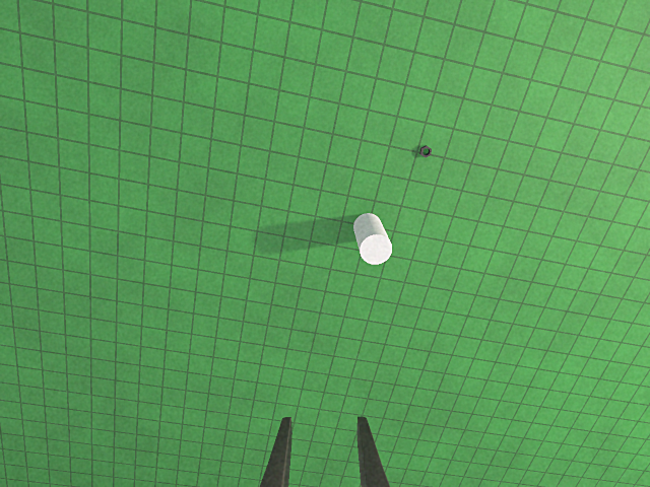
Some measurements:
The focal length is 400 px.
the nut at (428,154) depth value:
37.2 centimeters.
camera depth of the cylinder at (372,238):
34.3 centimeters.
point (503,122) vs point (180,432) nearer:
Point (503,122).
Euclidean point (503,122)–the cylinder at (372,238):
16.6 centimeters.
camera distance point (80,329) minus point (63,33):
10.8 centimeters.
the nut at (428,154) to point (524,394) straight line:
32.9 centimeters.
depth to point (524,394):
49.1 centimeters.
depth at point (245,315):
43.8 centimeters.
